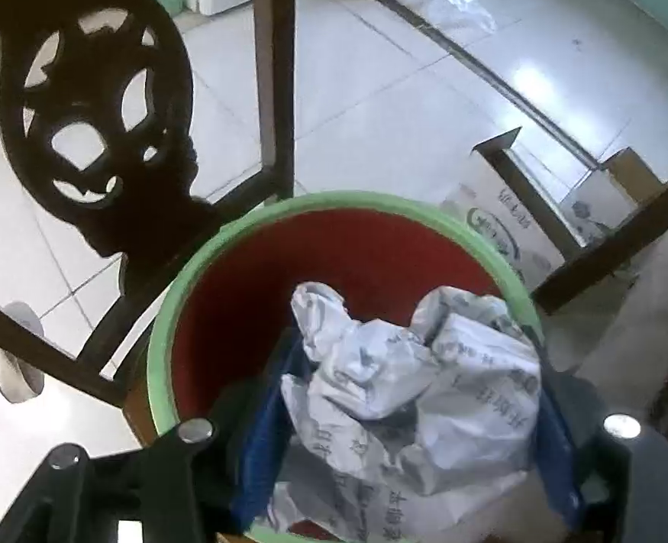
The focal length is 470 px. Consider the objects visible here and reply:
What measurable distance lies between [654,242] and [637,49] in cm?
155.1

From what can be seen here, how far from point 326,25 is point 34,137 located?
1327 mm

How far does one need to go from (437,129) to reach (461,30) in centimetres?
51.5

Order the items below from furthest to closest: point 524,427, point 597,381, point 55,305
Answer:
1. point 55,305
2. point 597,381
3. point 524,427

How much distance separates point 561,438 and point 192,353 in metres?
0.271

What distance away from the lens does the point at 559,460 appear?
0.071 metres

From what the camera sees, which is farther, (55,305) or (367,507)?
(55,305)

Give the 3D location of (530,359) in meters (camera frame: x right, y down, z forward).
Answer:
(0.039, 0.018, 0.087)

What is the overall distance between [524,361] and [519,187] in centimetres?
95.3

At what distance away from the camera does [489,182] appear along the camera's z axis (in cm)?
97.3

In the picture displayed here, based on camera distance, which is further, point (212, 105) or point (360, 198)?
point (212, 105)

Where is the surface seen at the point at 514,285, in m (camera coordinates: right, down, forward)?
(0.120, 0.011, 0.299)

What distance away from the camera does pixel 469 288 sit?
0.329 m

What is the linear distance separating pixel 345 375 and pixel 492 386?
2.8cm

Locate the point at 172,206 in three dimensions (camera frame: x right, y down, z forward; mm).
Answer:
(-155, -57, 424)

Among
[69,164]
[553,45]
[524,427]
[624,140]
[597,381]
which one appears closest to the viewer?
[524,427]

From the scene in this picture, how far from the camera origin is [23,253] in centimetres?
97.3

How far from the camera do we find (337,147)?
1.180m

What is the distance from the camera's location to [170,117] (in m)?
0.361

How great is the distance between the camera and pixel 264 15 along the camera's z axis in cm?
36.8

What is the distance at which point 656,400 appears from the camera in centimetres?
20.4

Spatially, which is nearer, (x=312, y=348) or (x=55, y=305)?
(x=312, y=348)

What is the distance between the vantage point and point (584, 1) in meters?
1.719
